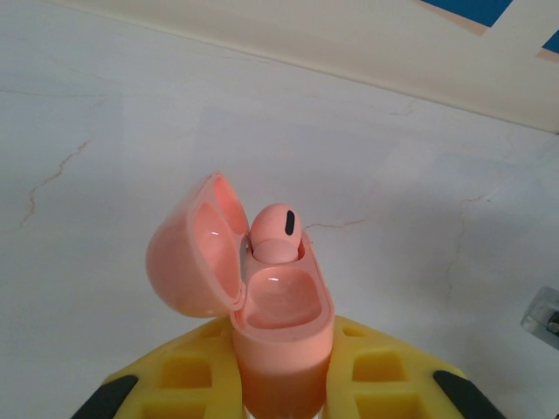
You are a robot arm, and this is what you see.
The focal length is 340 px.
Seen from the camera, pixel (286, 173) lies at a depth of 0.36 m.
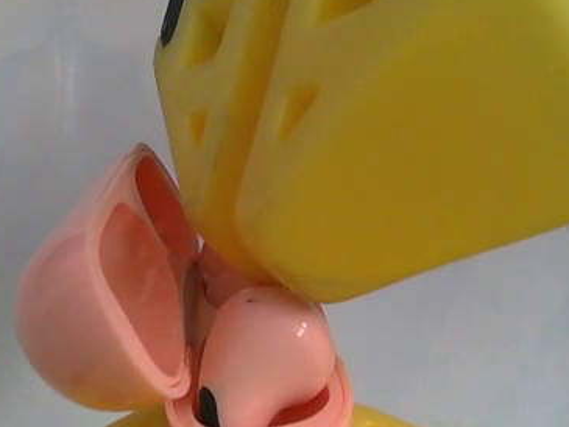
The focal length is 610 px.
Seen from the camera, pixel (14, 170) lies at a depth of 0.41 m.
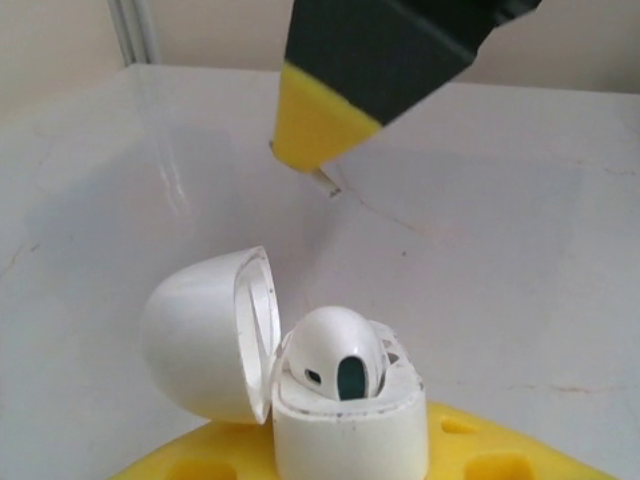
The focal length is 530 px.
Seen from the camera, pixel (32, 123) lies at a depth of 0.59 m.
